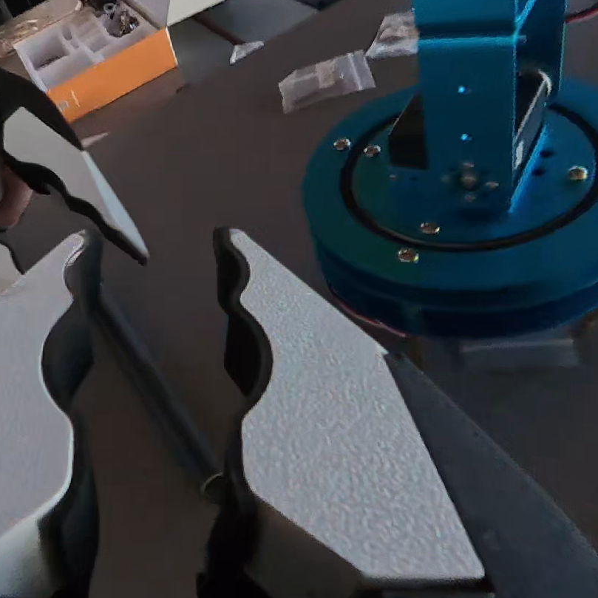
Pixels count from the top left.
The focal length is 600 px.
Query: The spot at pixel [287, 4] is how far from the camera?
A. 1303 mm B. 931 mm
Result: A.
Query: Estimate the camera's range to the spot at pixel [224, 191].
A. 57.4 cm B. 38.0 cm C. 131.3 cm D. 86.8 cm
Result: B.
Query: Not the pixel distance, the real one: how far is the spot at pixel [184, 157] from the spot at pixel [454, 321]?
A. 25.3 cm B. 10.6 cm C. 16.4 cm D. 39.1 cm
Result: A.
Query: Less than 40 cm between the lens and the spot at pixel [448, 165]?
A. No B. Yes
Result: B.
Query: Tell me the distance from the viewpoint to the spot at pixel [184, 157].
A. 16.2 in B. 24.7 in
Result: A.
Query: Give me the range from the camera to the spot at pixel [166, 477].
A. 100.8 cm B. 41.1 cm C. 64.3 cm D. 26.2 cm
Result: D.
